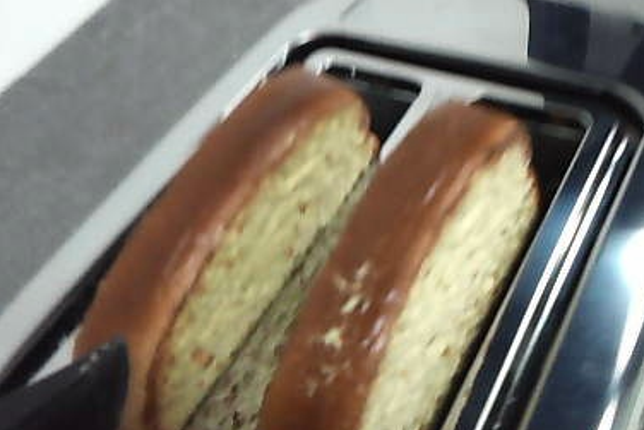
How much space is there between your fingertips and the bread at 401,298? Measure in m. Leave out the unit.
0.014
